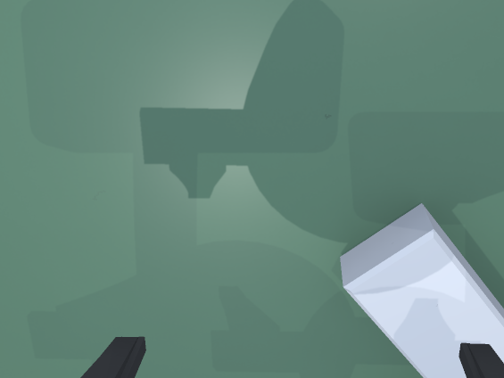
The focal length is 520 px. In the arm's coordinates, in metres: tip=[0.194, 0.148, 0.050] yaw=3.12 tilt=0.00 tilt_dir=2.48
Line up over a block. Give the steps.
Block: pixel (433, 301)
Going straight down, the gripper lands at: (304, 236)
Offset right in the picture ≈ 0.040 m
Offset up in the picture ≈ -0.010 m
Picture right, in the arm's axes = (cos(yaw), sin(yaw)) = (cos(3.12), sin(3.12)) = (-1.000, 0.022)
Picture up, in the arm's axes = (-sin(yaw), cos(yaw)) = (-0.022, -1.000)
Move = offset right * picture right + offset up * picture up = 0.040 * (-1.000, 0.022) + (-0.010) * (-0.022, -1.000) = (-0.040, 0.011) m
New position = tip + move = (0.194, 0.148) + (-0.040, 0.011) = (0.154, 0.159) m
Length of the move = sqrt((-0.040)^2 + 0.011^2) = 0.041 m
Already lined up (within 0.02 m)? 0.041 >= 0.02, so no
